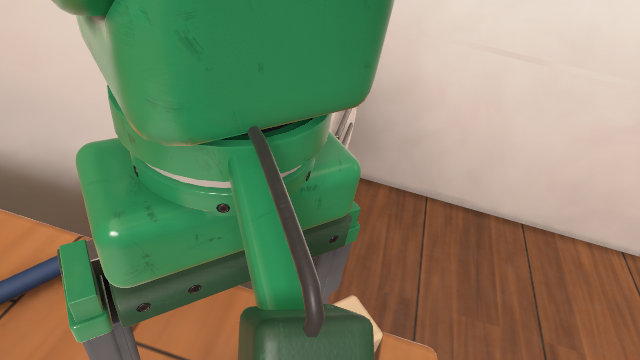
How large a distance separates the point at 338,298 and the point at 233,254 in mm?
1159

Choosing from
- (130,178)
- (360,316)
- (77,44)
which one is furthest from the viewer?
(77,44)

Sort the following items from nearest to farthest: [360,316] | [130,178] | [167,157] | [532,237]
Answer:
[360,316], [167,157], [130,178], [532,237]

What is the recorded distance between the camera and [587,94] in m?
1.276

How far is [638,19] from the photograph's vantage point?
112.3 cm

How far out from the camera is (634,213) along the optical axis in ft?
4.870

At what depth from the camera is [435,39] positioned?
1.292 metres

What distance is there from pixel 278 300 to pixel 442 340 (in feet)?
4.112

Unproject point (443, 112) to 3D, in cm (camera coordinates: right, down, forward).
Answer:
(43.4, -23.7, 143.5)

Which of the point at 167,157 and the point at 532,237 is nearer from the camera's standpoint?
the point at 167,157

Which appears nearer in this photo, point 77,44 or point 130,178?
point 130,178

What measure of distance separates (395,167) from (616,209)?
2.659ft

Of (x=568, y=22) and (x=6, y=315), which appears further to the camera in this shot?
(x=568, y=22)

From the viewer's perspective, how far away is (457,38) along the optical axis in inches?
50.14

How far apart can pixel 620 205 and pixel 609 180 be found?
12.6 centimetres

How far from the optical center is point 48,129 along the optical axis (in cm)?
54.1

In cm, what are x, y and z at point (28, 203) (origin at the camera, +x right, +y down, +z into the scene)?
(-47.4, 3.8, 66.4)

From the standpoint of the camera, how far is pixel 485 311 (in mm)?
1299

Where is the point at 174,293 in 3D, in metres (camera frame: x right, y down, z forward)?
(-0.052, 0.040, 0.145)

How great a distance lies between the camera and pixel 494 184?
1561mm

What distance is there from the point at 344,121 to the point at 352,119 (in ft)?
1.160

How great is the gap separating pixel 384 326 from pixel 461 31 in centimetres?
92.5

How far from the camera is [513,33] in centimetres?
122.4
